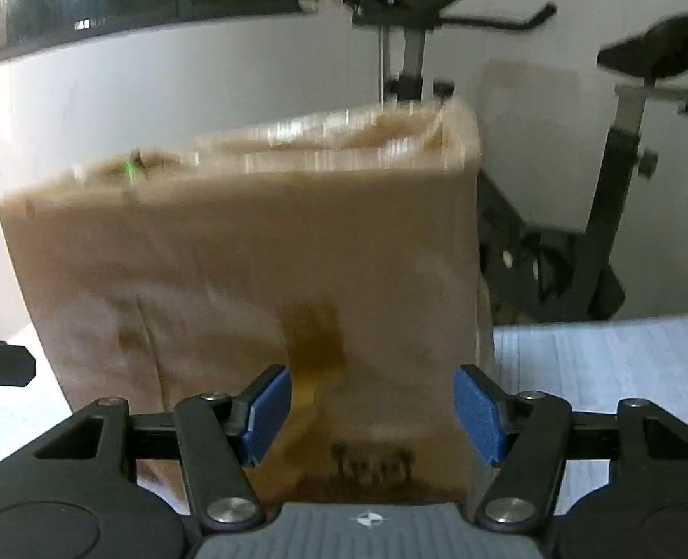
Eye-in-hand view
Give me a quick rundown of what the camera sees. A large brown box with an open top fills the middle of the view, with a two-fingered gripper in front of it at the bottom. Behind it are a pale wall and some dark equipment with posts and adjustment knobs, possibly an exercise bike. A light-coloured surface shows on the right.
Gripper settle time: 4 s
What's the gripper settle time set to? 4 s
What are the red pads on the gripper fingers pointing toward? The pads are blue, and they face each other.
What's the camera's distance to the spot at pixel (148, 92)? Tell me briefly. Estimated at 1.105 m.
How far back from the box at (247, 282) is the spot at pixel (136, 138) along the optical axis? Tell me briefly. 0.899 m, approximately.
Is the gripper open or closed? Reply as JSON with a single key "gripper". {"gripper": "open"}
